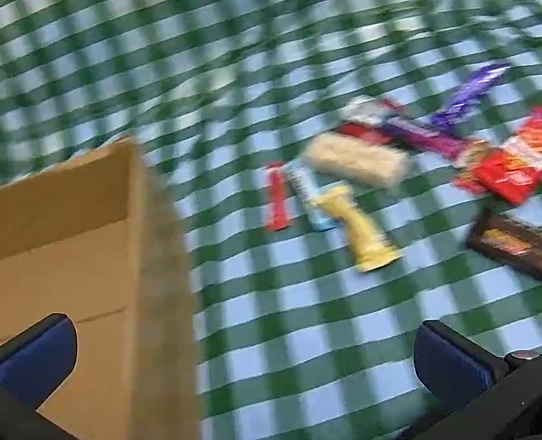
> how about point 492,271, is it farther than 290mm from the camera
Reply YES or NO.
YES
> Can you tell how far the empty open cardboard box near 42,261 is from the camera (mm)? Reply in plain English.
That's 592mm.
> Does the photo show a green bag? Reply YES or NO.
NO
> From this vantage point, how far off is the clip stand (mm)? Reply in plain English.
There isn't a clip stand in this view.
> Could you check which is nearer to the camera, point 32,271 or the red packet near 520,154? Reply in plain English.
That would be the red packet near 520,154.
> Where along the depth axis is the pale bar, counting from the camera (mm)? Reply in plain English.
Around 549mm.
